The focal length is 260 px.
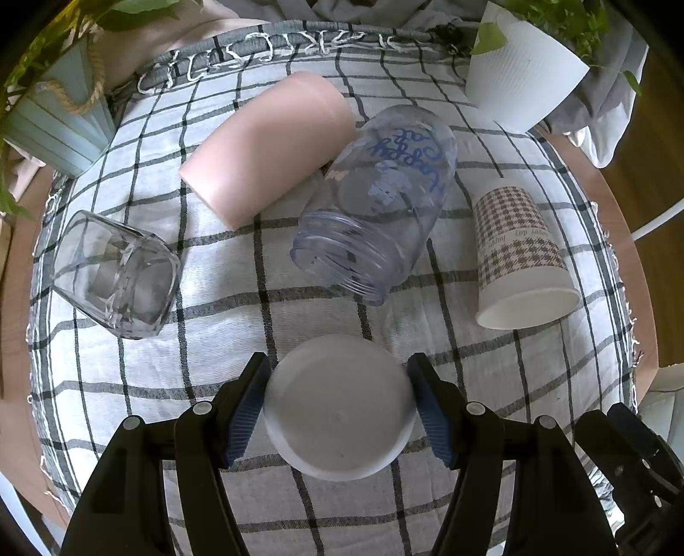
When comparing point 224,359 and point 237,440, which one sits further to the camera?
point 224,359

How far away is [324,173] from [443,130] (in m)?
0.10

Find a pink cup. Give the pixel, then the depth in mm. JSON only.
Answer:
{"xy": [269, 145], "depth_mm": 130}

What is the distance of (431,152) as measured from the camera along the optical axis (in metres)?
0.12

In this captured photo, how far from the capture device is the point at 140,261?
112 mm

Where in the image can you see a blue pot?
(51, 124)

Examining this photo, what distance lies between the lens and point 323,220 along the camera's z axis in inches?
4.49

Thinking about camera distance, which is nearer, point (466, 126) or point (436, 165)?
point (436, 165)

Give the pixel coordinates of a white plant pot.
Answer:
[521, 72]

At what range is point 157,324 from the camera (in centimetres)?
14.4

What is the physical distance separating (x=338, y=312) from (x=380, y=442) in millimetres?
88

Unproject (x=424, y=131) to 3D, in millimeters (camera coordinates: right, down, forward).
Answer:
(48, -89, 122)

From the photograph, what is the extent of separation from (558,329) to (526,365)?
0.06m

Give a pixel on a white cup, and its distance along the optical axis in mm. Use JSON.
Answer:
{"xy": [339, 406], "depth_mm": 89}

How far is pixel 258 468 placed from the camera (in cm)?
13.1

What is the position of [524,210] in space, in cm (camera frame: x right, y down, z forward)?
(11.8, -5.1, 13.1)

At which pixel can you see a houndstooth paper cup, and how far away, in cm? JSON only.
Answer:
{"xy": [521, 256], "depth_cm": 12.0}

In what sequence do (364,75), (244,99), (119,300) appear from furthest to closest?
(364,75)
(244,99)
(119,300)

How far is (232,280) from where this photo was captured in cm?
16.2

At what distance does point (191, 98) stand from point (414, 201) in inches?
12.01

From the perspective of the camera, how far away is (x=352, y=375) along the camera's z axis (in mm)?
94

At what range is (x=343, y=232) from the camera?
0.363 feet

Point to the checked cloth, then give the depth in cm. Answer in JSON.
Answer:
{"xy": [299, 504], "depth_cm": 12.6}
